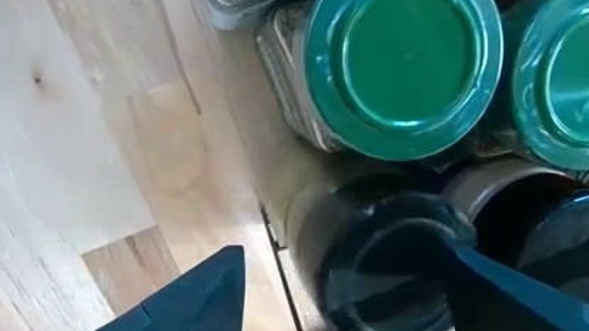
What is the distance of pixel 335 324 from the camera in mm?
111

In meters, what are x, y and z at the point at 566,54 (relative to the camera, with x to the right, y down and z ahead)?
(0.062, -0.025, 0.104)

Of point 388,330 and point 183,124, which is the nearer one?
point 388,330

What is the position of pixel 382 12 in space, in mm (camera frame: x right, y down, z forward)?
(18, -32, 96)

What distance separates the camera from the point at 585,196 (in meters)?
0.111

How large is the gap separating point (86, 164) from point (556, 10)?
8.54 inches

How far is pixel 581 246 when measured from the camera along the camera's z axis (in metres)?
0.112

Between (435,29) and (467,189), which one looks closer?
(435,29)

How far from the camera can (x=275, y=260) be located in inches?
10.49

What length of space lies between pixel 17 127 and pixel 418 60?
0.208m

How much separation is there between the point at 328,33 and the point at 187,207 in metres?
0.176

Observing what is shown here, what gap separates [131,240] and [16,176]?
6.5 centimetres

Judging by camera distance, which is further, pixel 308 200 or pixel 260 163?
pixel 260 163

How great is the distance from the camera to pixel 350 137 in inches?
4.01

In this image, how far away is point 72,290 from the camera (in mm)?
251

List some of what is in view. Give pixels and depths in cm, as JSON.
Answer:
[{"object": "dark-lidded jar", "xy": [394, 283], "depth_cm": 11.0}]

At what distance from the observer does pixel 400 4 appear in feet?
0.317

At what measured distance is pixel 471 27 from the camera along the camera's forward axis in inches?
3.89
